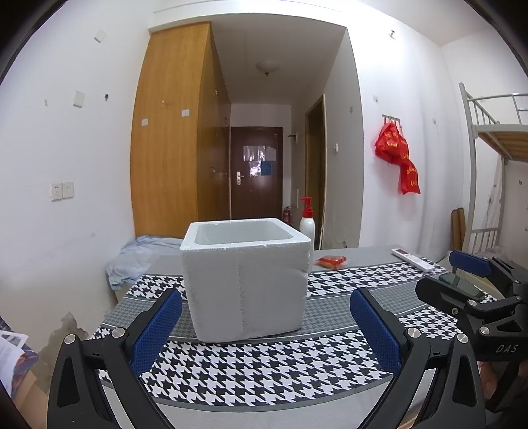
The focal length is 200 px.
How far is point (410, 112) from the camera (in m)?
1.276
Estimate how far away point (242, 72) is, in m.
2.219
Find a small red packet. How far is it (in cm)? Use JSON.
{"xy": [331, 261], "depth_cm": 55.0}
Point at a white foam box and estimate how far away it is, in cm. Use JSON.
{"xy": [246, 280], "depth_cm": 26.3}
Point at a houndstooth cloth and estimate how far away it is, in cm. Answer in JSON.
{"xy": [264, 370], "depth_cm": 23.1}
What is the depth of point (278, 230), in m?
0.366
